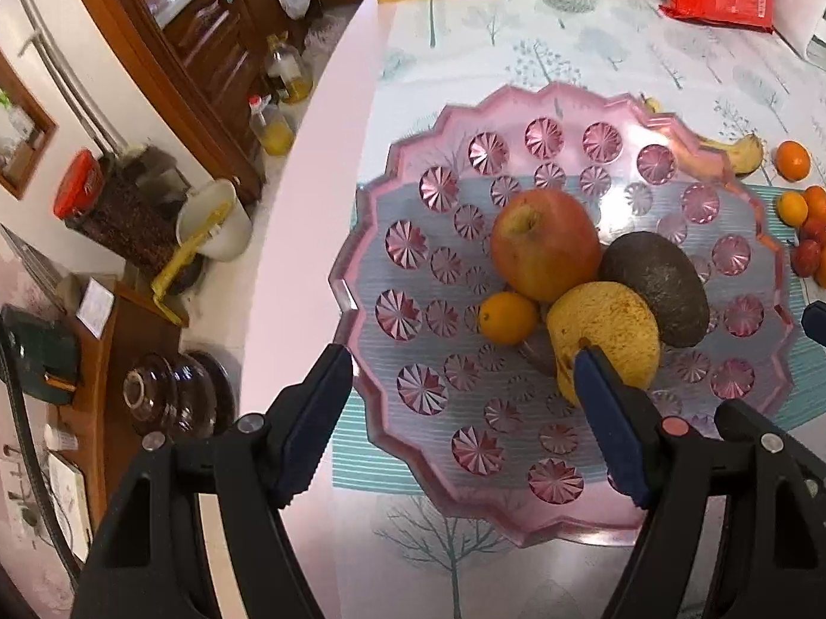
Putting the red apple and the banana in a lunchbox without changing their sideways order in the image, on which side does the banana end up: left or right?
right
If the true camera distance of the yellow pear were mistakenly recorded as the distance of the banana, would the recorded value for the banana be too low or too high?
too low
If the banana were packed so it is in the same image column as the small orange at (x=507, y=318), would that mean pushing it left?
yes
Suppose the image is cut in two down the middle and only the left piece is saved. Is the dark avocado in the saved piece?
no
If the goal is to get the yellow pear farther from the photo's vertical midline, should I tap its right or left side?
left
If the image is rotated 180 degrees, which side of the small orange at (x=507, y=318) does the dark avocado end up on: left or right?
left
